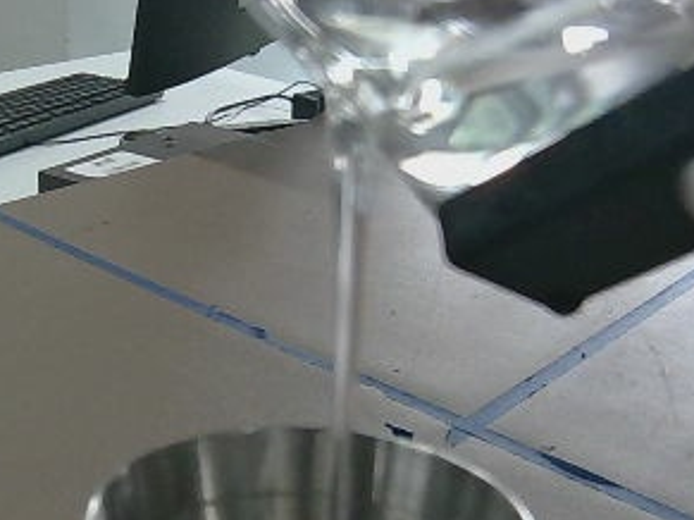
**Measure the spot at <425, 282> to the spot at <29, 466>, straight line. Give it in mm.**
Just about 308 millimetres.

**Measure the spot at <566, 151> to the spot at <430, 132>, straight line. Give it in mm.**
Just about 24 millimetres.

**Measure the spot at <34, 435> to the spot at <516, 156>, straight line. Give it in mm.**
Just about 377 millimetres.

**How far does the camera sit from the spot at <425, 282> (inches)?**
It's about 27.8 inches away.

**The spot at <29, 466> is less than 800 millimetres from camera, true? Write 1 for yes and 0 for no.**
1

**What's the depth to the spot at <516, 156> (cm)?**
Roughly 17.6 centimetres.

